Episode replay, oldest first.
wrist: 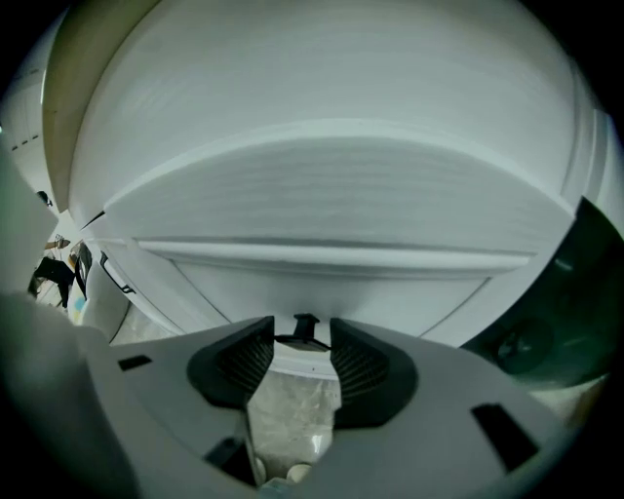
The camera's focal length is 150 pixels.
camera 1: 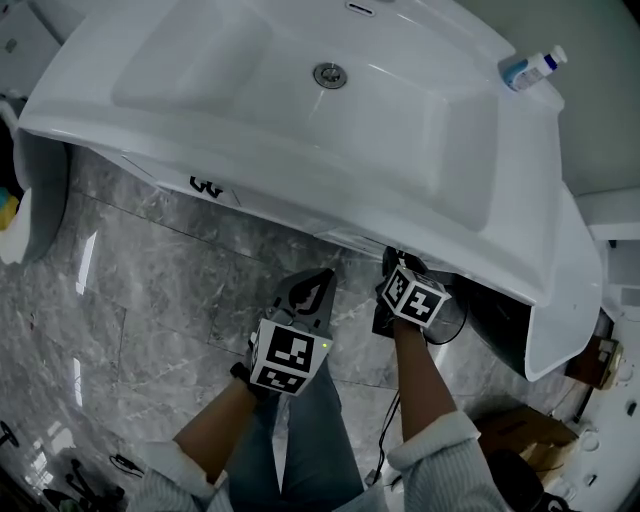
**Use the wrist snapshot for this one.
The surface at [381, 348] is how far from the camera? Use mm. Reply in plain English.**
Measured from the camera, the surface at [381, 348] is 51 mm away.

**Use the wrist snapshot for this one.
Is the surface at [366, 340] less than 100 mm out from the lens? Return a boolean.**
true

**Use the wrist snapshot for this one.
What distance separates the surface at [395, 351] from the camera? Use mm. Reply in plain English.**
Relative to the camera, the surface at [395, 351] sits at a depth of 48 mm.

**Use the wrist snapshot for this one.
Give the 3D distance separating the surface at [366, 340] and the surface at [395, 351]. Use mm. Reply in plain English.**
The distance of the surface at [366, 340] from the surface at [395, 351] is about 15 mm.

